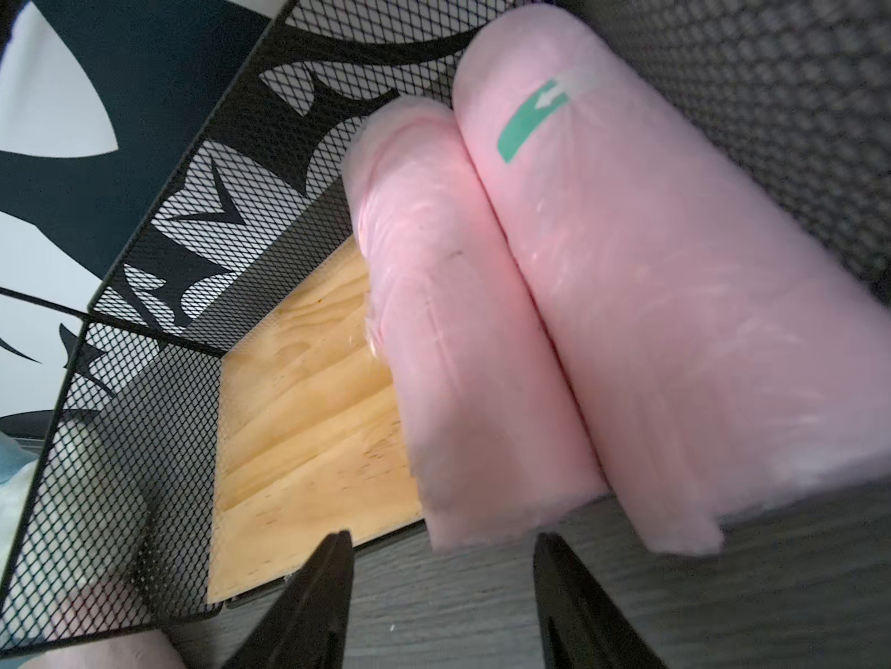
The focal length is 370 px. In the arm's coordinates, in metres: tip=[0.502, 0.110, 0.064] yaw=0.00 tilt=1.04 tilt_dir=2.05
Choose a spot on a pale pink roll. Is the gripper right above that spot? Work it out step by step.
Pale pink roll: at (756, 391)
Where the gripper would land: (451, 551)
Gap right in the image ≈ 0.069 m
Gap up in the image ≈ 0.024 m
Image right, in the arm's axes = (cos(yaw), sin(yaw)) = (cos(0.00), sin(0.00)) = (1.000, 0.000)
Image up, in the arm's axes = (-sin(yaw), cos(yaw)) = (0.000, 1.000)
Move = gap right × image right + gap up × image up = 0.069 × (1.000, 0.000) + 0.024 × (0.000, 1.000) = (0.069, 0.024) m
New position = tip + move = (0.502, 0.110) + (0.069, 0.024) = (0.571, 0.134) m
Distance to move = √(0.069² + 0.024²) = 0.073 m
Lined up (within 0.02 m)? 0.073 ≥ 0.02, so no
